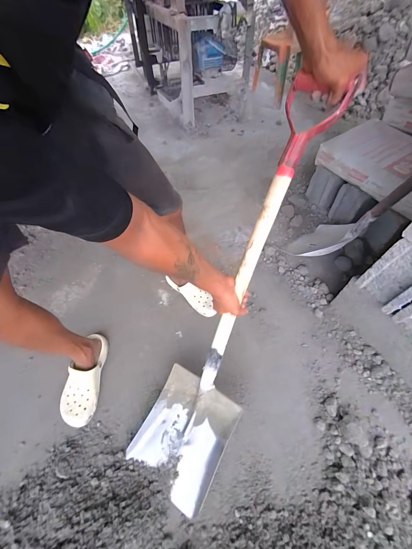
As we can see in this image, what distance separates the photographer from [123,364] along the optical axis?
846 mm

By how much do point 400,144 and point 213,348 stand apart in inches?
43.10

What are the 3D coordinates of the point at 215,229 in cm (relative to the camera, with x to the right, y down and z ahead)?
(4.8, -22.3, 119.7)

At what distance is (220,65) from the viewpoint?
164.2 cm

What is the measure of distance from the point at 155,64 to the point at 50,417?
2619 millimetres

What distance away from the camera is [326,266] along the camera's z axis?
1.016 meters

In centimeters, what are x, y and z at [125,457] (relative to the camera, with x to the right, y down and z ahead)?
(-22.6, 51.5, 67.9)

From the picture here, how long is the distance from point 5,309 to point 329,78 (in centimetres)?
70.9

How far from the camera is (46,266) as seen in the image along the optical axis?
1.061 m

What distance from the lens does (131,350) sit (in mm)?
870

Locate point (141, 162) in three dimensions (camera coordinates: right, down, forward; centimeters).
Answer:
(-13.2, -23.1, 49.5)

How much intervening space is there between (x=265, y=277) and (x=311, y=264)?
0.213 m

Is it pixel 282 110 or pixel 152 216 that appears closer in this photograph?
pixel 152 216

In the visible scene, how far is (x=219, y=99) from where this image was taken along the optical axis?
79.53 inches

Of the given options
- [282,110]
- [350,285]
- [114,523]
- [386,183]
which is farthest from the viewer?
[282,110]

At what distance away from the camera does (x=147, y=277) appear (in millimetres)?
1012

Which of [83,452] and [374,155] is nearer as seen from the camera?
[83,452]

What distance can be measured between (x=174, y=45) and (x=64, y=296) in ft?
6.970

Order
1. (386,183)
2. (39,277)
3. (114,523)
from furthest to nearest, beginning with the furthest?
(39,277) → (386,183) → (114,523)

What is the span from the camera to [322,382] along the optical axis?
0.784 metres

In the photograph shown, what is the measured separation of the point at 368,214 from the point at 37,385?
4.005 ft

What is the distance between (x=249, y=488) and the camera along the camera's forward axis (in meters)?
0.638

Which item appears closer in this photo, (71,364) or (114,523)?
(114,523)
